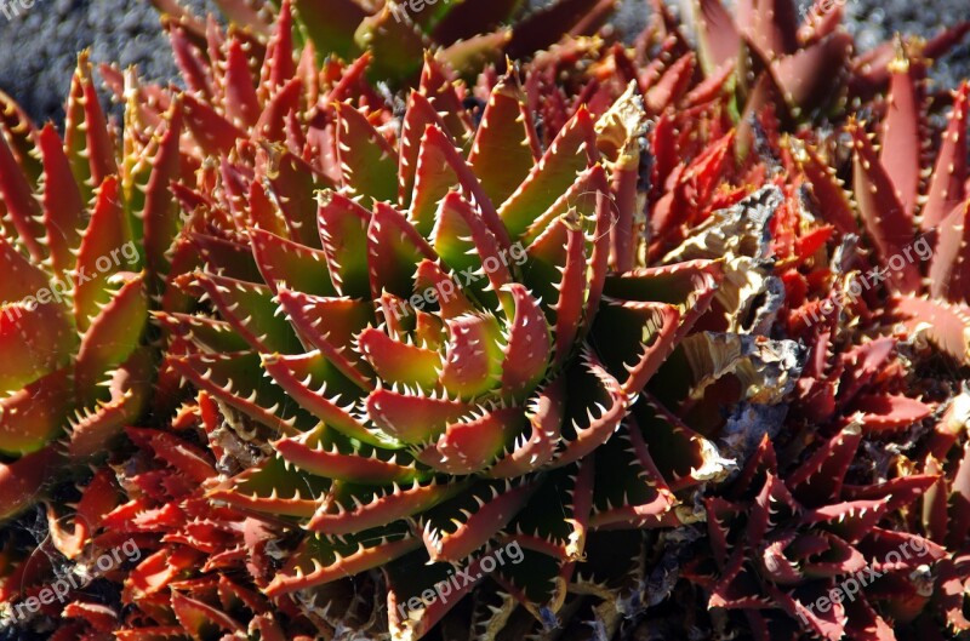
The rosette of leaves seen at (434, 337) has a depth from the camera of 27 inches.
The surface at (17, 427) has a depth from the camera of 29 inches.
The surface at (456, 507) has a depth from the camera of 27 inches.
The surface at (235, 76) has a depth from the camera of 34 inches.
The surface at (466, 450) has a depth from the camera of 26 inches.
